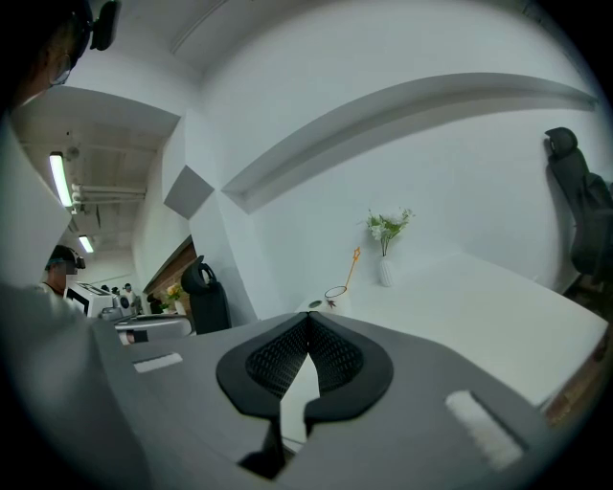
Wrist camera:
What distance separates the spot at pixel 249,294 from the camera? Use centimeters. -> 66.5 cm
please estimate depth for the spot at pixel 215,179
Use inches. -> 27.5 in
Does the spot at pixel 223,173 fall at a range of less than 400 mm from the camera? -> no
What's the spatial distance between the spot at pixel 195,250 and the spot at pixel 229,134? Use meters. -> 0.759 m
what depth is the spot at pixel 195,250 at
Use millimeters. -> 835 mm
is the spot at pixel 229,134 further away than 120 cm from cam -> no
